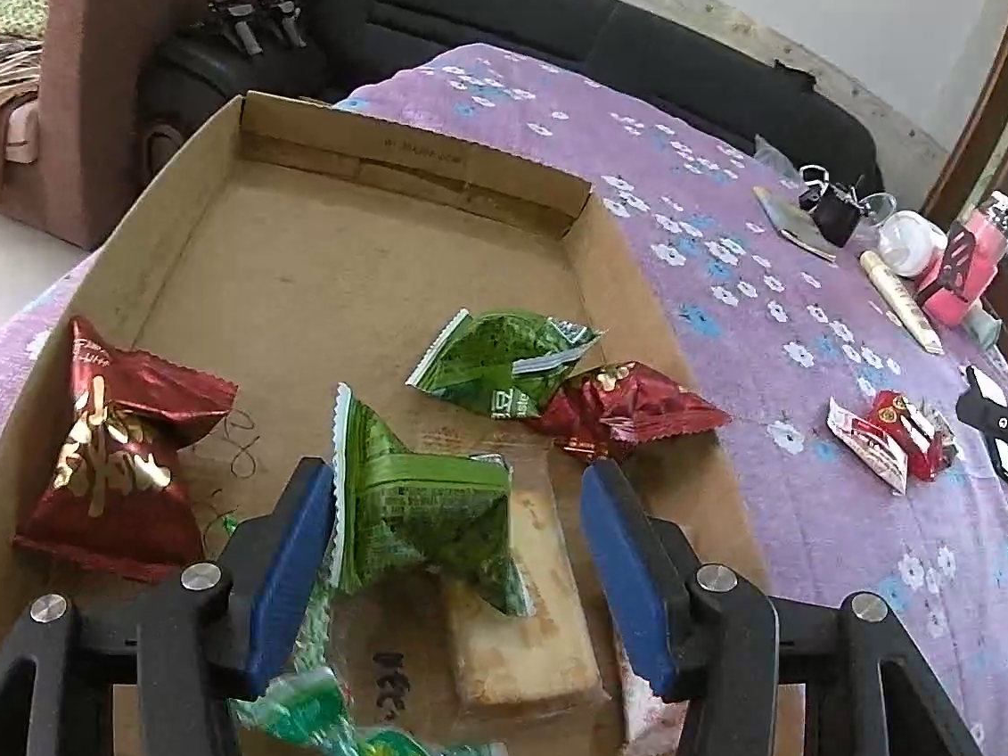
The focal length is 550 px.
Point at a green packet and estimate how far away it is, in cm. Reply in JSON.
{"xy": [497, 365], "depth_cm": 18.4}
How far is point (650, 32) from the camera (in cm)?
131.1
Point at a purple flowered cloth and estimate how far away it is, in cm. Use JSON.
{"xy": [774, 328], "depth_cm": 32.5}
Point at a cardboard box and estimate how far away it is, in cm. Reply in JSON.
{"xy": [304, 248], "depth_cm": 23.2}
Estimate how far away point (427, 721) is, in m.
0.11
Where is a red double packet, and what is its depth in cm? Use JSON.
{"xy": [116, 510], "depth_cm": 10.5}
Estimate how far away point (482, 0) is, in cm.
133.1
